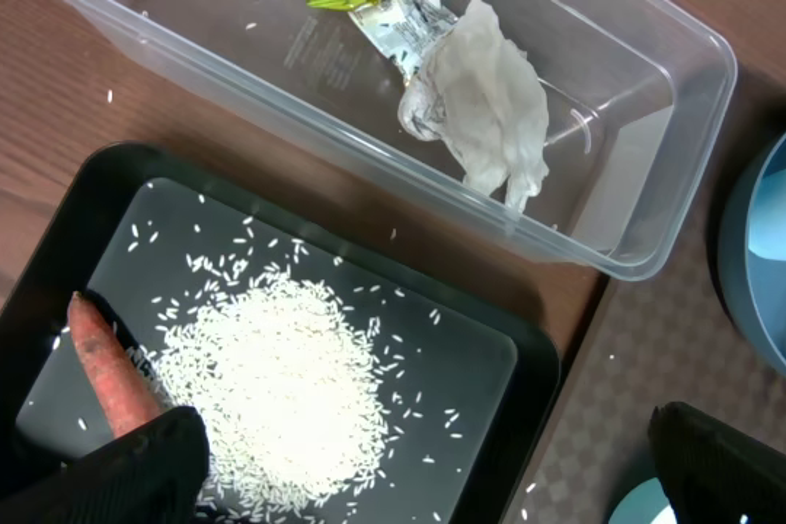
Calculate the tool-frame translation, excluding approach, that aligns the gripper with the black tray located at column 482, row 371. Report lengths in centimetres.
right by 3.6 cm; down by 12.1 cm
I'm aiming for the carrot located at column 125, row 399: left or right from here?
left
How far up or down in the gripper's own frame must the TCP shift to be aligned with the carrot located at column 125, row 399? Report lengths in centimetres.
down by 9.8 cm
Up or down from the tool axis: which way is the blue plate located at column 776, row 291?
down
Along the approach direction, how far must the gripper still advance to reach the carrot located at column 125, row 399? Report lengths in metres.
around 0.115 m
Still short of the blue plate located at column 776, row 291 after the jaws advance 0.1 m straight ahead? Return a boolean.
true
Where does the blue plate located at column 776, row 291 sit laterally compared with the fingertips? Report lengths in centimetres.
right by 25.2 cm
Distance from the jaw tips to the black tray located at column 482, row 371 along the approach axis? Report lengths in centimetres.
around 16.7 cm
